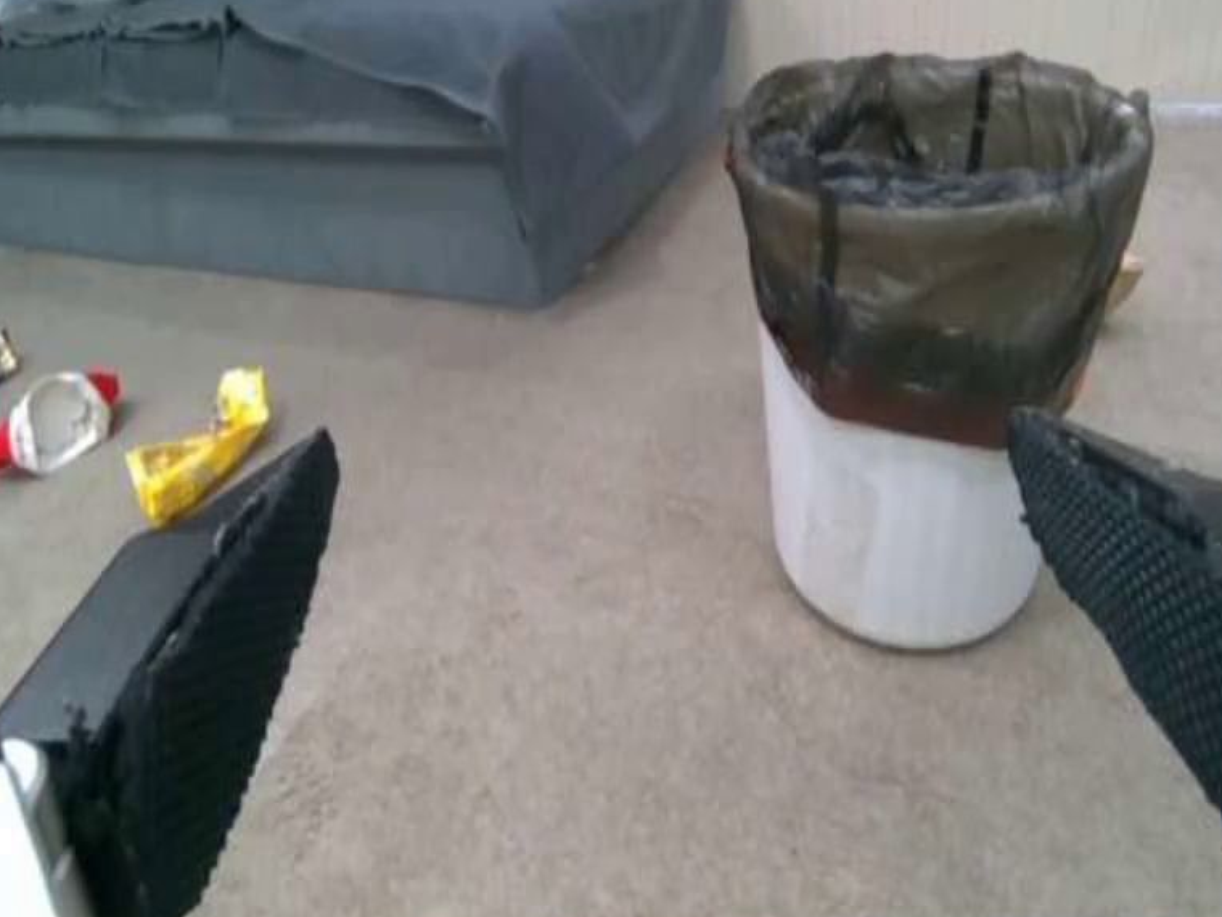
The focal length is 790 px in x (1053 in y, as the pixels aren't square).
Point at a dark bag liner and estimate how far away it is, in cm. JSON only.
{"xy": [943, 208], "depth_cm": 44.2}
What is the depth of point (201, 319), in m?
1.231
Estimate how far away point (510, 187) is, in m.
0.960
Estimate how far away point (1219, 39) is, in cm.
134.0
